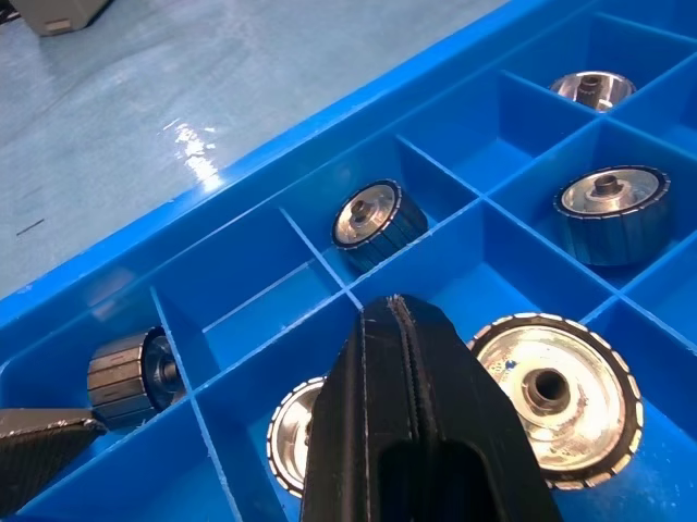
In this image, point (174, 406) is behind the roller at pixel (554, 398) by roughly 22 mm.
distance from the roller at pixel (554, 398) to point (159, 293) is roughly 125 mm
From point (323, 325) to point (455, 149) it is 109 mm.
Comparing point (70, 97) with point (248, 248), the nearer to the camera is point (248, 248).
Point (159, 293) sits 149 mm from the camera.
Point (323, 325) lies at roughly 128 mm from the camera.
